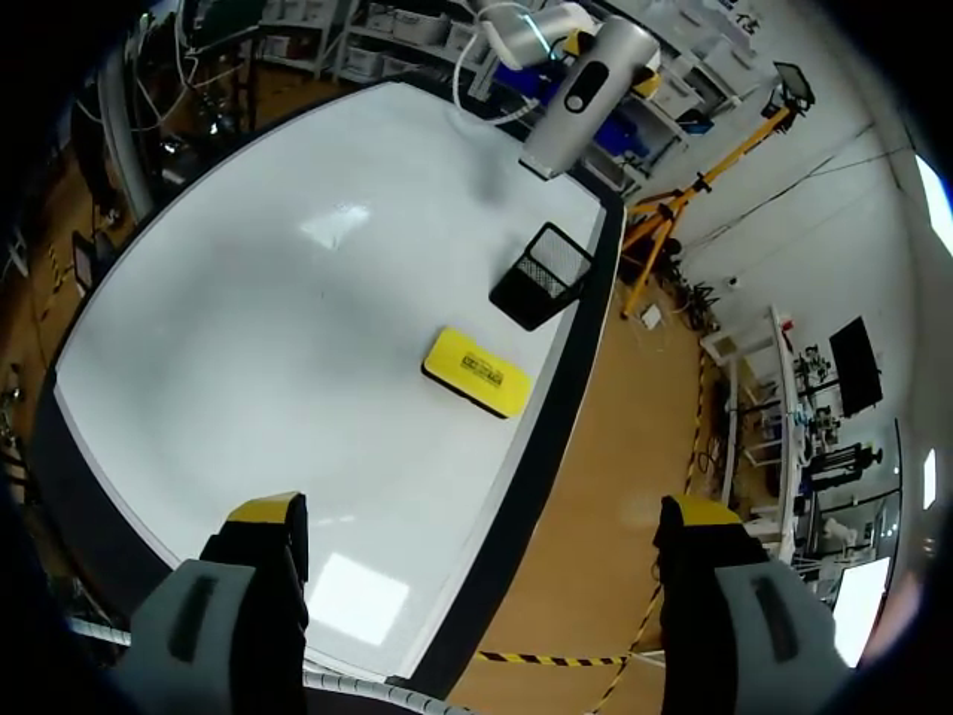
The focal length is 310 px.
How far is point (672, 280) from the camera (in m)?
2.150
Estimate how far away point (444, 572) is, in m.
0.257
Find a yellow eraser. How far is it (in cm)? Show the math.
Position in the image: (457, 364)
Edge pixels: (432, 347), (526, 403)
Size in the image = √((526 − 432)² + (403 − 347)²) = 109 px
Actual size ≈ 11.3 cm
Distance = focal length × actual size / size in the image = 310 × 11.3 / 109 = 32.1 cm
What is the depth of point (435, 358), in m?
0.301
